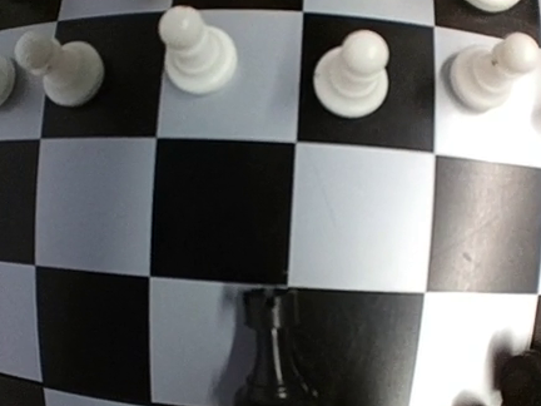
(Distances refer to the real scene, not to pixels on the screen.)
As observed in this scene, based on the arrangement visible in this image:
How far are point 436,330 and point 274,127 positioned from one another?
5.9cm

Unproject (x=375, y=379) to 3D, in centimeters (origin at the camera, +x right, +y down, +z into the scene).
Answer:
(2.4, 4.1, 9.0)

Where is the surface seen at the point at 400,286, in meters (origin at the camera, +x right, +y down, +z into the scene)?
(0.029, 0.018, 0.090)

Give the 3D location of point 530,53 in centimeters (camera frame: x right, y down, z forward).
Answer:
(4.9, -2.9, 6.7)

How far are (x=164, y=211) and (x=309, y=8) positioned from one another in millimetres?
58

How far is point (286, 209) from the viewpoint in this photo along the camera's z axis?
3.61 inches

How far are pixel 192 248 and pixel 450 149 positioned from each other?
0.063m

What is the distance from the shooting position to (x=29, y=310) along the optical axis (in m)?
0.094

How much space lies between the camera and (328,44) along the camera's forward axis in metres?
0.092

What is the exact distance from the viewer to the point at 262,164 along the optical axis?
9.2cm

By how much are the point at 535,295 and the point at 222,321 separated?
0.253 ft

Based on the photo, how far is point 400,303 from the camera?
9.0cm

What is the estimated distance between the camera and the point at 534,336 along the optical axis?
0.292 ft

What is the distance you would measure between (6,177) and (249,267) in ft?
0.221

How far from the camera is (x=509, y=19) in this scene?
9.0 cm

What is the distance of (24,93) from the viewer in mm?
95

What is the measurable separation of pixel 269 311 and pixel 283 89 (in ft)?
0.157

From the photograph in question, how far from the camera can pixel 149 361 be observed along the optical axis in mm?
93
